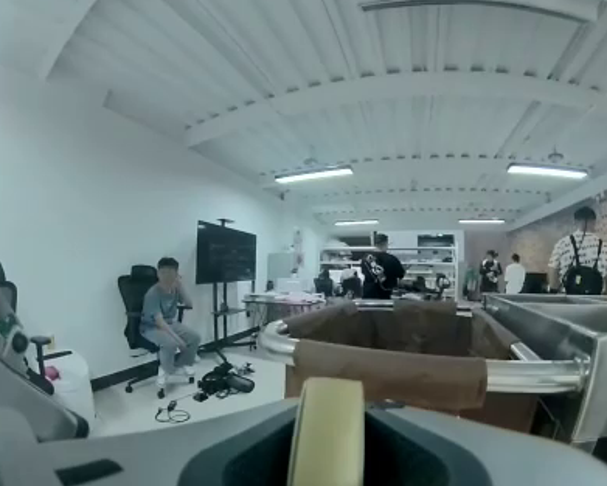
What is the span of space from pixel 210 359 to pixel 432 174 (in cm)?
420.1

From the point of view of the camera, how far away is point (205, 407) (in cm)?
168.0

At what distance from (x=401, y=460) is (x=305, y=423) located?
39 mm

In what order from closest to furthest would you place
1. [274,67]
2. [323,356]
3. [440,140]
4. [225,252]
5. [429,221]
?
[323,356], [274,67], [440,140], [225,252], [429,221]

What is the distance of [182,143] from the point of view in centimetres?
292.6

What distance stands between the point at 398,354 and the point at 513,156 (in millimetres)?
3840

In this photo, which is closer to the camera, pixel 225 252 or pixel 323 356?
pixel 323 356

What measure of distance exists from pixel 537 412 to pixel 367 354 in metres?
0.167

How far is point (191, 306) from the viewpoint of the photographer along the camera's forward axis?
239.5 cm

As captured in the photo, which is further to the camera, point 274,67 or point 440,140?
point 440,140

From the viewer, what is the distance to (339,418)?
0.238 ft

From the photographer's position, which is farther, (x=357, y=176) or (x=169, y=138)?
(x=357, y=176)

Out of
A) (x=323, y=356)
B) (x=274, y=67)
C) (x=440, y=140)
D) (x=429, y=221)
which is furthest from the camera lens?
(x=429, y=221)

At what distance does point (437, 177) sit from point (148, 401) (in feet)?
15.596

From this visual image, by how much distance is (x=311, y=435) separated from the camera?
67 millimetres

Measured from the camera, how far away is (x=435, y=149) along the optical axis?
283.4 cm

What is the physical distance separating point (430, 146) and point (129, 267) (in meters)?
3.851

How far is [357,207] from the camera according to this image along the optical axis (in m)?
4.629

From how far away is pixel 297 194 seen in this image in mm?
4851

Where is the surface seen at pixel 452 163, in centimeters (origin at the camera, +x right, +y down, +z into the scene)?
(213.9, -124.5, 300.8)

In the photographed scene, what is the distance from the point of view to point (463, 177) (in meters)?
3.274

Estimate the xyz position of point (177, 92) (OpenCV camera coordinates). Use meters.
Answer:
(-1.272, -1.522, 2.098)

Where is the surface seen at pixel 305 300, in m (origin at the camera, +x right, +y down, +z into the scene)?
(0.013, 0.884, 3.544)
